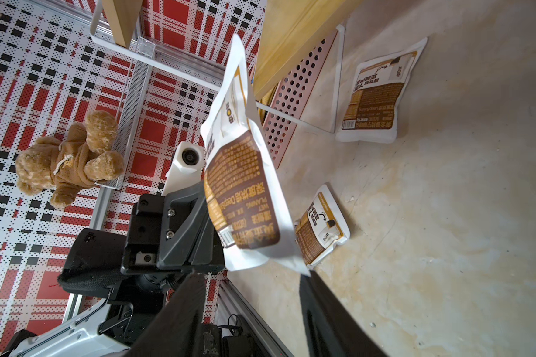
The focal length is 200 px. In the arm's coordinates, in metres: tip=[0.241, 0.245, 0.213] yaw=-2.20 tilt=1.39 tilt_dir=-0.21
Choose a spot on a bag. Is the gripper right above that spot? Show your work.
Bag: at (246, 203)
Where the gripper would land: (485, 310)
Gap right in the image ~ 0.009 m, ignoring height (the point only appears left of the landing spot because of the viewpoint)
Gap up in the image ~ 0.035 m
Image right, in the arm's axes = (cos(yaw), sin(yaw)) = (cos(-2.20), sin(-2.20)) = (-0.589, -0.808)
Image up, in the arm's axes = (-sin(yaw), cos(yaw)) = (0.808, -0.589)
Move = gap right * image right + gap up * image up = 0.009 * (-0.589, -0.808) + 0.035 * (0.808, -0.589) = (0.023, -0.028) m
Target = tip + move = (0.241, 0.245) + (0.023, -0.028) = (0.264, 0.217) m
Length of the move = sqrt(0.023**2 + (-0.028)**2) = 0.036 m
Lined up (within 0.02 m)? 0.036 >= 0.02, so no
